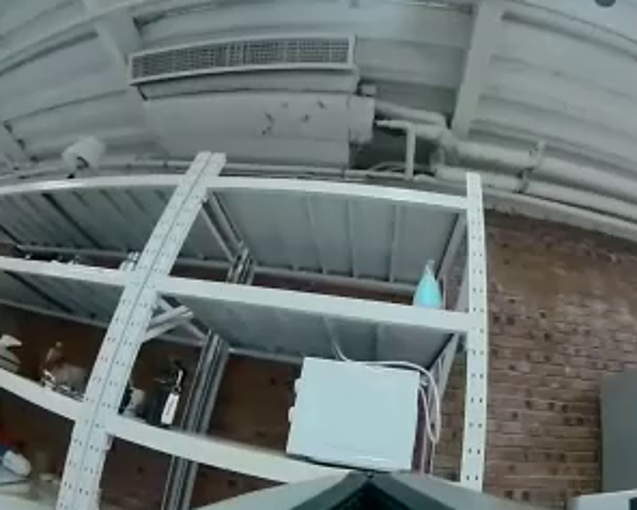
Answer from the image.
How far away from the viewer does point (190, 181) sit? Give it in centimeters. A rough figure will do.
About 119 cm from the camera.
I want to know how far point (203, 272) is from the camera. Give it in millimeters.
About 1751 mm from the camera.
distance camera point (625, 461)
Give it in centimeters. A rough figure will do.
Maybe 79 cm.
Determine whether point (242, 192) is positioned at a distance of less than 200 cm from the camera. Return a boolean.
true
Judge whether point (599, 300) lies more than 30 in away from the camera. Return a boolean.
true
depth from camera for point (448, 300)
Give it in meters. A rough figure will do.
Maybe 1.41 m.
